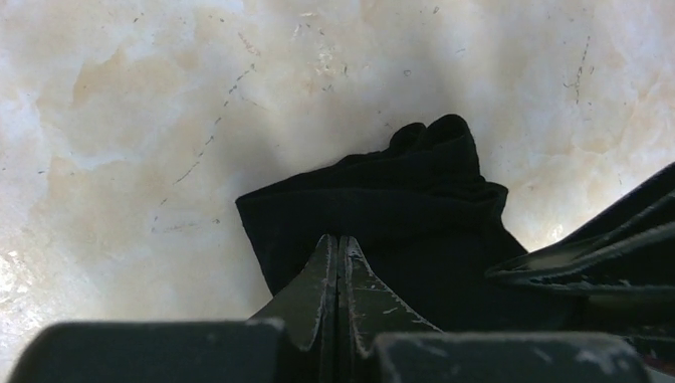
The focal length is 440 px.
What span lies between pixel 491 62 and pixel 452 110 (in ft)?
0.094

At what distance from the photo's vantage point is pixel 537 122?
203mm

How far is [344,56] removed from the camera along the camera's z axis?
16.6cm

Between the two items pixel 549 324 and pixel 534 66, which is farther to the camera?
pixel 534 66

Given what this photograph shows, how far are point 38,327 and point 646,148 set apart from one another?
28.8 cm

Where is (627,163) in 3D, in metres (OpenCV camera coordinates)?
(0.154, -0.015, 0.228)

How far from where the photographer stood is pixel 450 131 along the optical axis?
0.577ft

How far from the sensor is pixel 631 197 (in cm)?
14.5

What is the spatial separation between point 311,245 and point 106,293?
72mm

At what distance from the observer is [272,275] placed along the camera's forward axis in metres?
0.162

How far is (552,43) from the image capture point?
0.200m

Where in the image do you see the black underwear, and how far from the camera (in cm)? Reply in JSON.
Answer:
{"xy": [409, 211], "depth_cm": 15.9}

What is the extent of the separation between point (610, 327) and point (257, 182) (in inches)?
4.73

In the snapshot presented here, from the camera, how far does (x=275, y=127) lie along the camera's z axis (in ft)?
0.526

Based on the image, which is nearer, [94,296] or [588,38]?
[94,296]

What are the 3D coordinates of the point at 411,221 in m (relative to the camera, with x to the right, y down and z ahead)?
(0.027, 0.011, 0.159)

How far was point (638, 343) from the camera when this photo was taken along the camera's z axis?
0.113 meters

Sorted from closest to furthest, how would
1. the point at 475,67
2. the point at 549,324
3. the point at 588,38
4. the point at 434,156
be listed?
the point at 549,324, the point at 434,156, the point at 475,67, the point at 588,38
